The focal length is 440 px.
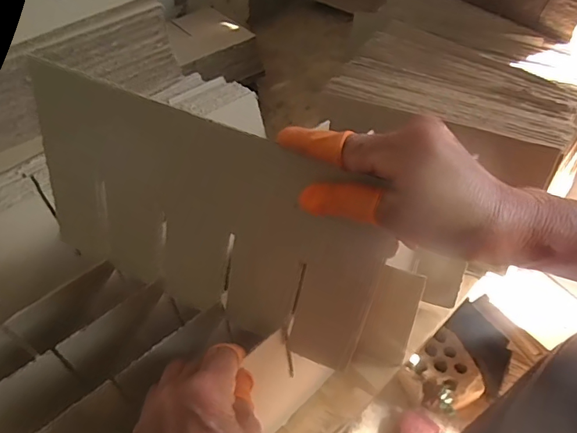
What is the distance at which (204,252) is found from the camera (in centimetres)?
34.7

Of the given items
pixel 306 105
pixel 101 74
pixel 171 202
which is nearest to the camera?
pixel 171 202

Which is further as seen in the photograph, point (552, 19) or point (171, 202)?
point (552, 19)

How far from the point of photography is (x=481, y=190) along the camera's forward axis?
0.230 meters

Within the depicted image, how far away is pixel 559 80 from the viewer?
54.3 cm

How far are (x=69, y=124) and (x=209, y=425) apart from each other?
233mm

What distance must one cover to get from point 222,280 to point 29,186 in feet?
0.876

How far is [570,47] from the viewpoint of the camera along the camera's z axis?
22.27 inches

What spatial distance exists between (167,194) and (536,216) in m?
0.242

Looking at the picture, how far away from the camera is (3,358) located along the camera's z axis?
364 millimetres

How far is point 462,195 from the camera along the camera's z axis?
225mm

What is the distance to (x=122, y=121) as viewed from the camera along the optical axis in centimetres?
31.1

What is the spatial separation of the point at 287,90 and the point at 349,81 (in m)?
0.315

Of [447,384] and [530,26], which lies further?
[447,384]

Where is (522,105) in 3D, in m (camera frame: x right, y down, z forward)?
(0.273, -0.129, 0.517)

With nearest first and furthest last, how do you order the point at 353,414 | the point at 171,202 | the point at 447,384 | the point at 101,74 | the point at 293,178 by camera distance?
the point at 293,178 → the point at 171,202 → the point at 353,414 → the point at 101,74 → the point at 447,384

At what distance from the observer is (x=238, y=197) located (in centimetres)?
30.7

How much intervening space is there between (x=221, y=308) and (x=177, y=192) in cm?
10.1

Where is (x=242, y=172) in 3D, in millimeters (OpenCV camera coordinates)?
(-30, -29, 293)

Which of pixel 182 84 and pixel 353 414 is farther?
pixel 182 84

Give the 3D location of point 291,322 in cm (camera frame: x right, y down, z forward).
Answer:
(0.2, 8.2, 34.2)

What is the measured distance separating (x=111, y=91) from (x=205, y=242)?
0.411 ft

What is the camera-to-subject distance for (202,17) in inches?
32.73
